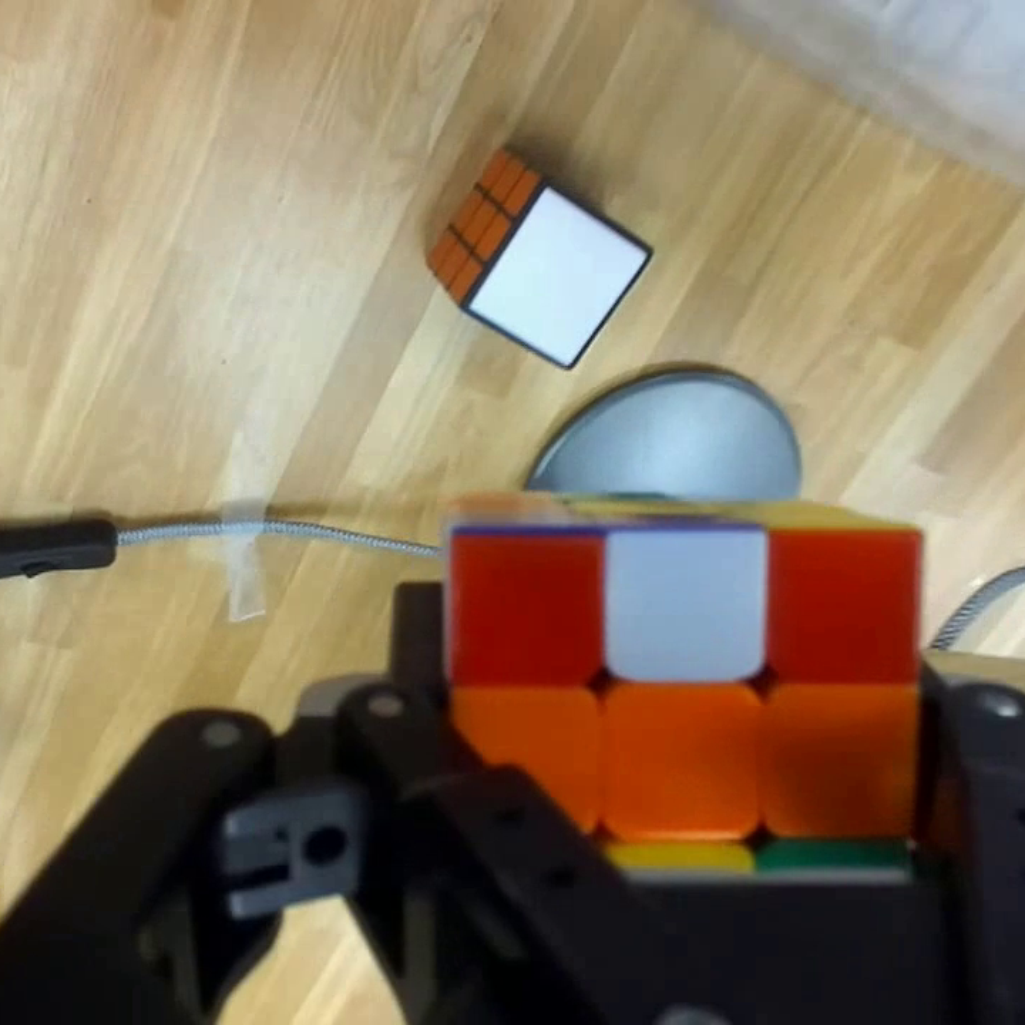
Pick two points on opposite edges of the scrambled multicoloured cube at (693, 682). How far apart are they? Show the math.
Physical size ≈ 5.9 cm
Endpoints: (449, 675), (917, 689)
Size in pixels = sqrt((917 - 449)^2 + (689 - 675)^2) = 468 px
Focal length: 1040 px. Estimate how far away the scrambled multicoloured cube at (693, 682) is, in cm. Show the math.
Distance = focal length * physical size / size in pixels = 1040 * 5.9 / 468 = 13.1 cm
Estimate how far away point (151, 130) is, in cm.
38.2
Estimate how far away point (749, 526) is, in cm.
12.6
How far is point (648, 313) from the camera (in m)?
0.465
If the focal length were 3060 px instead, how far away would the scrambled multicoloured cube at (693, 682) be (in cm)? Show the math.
Distance = focal length * physical size / size in pixels = 3060 * 5.9 / 468 = 38.6 cm
